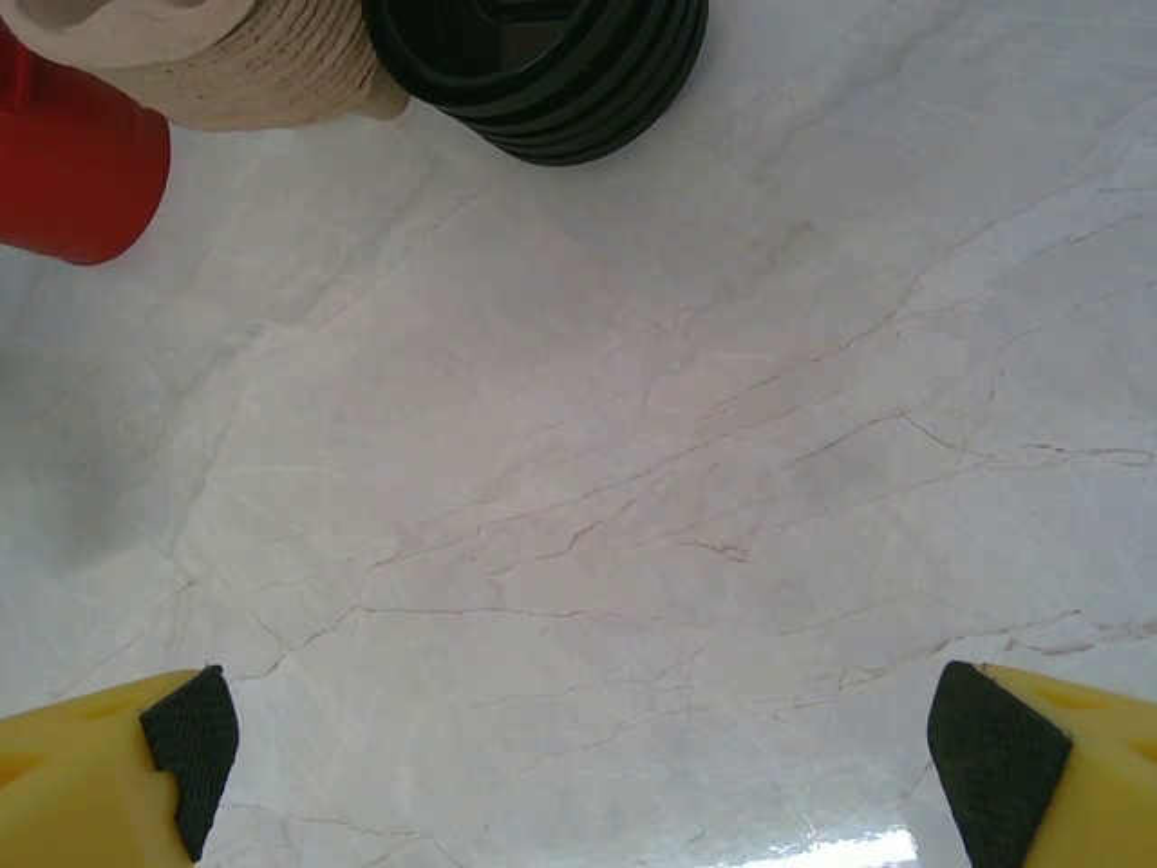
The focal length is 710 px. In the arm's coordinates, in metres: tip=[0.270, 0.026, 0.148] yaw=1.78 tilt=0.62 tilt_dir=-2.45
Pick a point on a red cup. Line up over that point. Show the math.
Red cup: pixel (82, 149)
Going straight down, the gripper lands at: (718, 582)
Offset right in the picture ≈ -0.239 m
Offset up in the picture ≈ 0.166 m
Picture right, in the arm's axes = (cos(yaw), sin(yaw)) = (cos(1.78), sin(1.78)) = (-0.208, 0.978)
Picture up, in the arm's axes = (-sin(yaw), cos(yaw)) = (-0.978, -0.208)
Move = offset right × picture right + offset up × picture up = -0.239 × (-0.208, 0.978) + 0.166 × (-0.978, -0.208) = (-0.113, -0.268) m
Target = tip + move = (0.270, 0.026) + (-0.113, -0.268) = (0.157, -0.242) m
Distance to move = √((-0.113)² + (-0.268)²) = 0.291 m
Lined up to begin with (within 0.02 m)? 0.291 ≥ 0.02, so no
